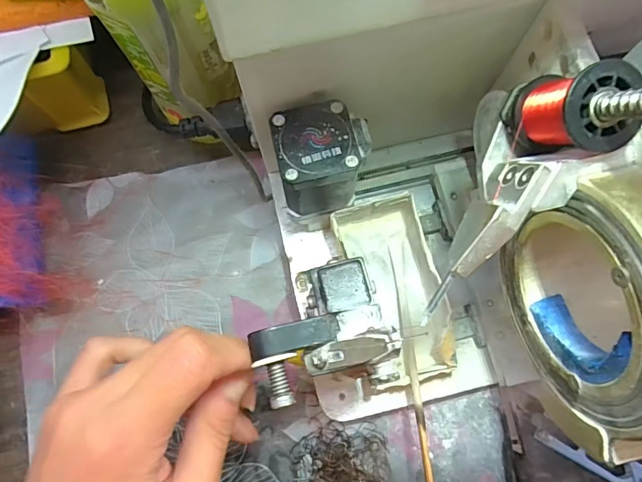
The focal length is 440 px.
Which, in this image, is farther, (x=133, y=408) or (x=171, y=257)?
(x=171, y=257)

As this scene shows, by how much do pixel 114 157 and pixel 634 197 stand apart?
0.339 m

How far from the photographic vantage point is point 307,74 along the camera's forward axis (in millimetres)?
225

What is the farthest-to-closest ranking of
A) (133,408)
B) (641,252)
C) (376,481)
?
(376,481) > (133,408) > (641,252)

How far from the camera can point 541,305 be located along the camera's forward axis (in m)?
0.190

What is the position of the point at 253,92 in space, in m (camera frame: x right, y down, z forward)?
(-0.033, -0.074, 0.217)

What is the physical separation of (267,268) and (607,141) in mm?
231

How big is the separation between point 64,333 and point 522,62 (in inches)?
13.27

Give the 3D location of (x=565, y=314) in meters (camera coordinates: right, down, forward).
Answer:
(0.104, 0.031, 0.185)

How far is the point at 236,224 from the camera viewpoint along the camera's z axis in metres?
0.330

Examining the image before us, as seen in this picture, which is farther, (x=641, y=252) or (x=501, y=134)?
(x=501, y=134)

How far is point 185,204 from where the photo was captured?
0.332 meters

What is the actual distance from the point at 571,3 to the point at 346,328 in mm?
174

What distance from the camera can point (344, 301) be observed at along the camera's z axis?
0.185 m

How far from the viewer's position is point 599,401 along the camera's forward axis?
0.514 ft

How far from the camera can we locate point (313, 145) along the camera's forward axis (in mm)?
222

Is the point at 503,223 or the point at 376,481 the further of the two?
the point at 376,481

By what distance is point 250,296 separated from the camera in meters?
0.317

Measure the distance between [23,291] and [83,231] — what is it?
72 mm

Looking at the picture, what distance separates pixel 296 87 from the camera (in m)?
0.226

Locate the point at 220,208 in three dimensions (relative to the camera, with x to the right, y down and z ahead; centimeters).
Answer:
(-7.7, -2.5, 33.3)

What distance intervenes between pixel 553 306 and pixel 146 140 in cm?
30.7

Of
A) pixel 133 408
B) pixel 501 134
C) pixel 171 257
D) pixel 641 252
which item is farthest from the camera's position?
pixel 171 257
